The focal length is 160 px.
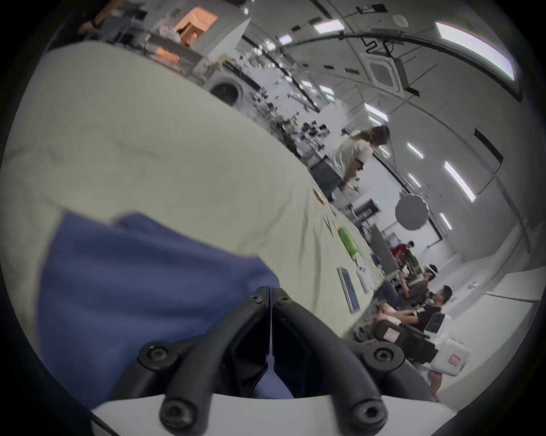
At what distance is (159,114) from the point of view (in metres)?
0.250

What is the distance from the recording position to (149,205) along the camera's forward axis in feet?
0.500

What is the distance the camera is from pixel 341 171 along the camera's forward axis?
136.6 cm

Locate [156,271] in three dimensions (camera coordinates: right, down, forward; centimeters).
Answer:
(-11.0, 5.0, 12.1)

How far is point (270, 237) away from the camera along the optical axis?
30.7 cm

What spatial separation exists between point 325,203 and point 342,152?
0.706m

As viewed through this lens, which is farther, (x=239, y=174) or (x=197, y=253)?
(x=239, y=174)

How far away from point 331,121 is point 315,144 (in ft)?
8.554

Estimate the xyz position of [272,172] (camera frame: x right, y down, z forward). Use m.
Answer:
(-0.005, -0.159, 0.542)

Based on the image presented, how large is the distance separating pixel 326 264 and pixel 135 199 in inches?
17.38

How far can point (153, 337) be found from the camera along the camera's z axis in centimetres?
8.3

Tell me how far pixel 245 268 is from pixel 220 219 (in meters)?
0.082

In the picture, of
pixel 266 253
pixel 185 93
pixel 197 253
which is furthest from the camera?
pixel 185 93

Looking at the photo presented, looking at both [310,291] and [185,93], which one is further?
[185,93]

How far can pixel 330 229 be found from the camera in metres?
0.661

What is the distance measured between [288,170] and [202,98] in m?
0.529

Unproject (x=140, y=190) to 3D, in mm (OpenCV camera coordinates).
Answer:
(-161, -35, 151)

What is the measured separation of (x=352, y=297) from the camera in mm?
412

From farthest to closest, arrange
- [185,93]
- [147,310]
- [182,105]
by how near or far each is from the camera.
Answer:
1. [185,93]
2. [182,105]
3. [147,310]

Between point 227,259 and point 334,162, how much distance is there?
145.9 cm

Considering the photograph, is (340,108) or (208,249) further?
(340,108)

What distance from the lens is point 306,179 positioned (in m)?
0.979

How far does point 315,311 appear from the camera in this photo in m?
0.267
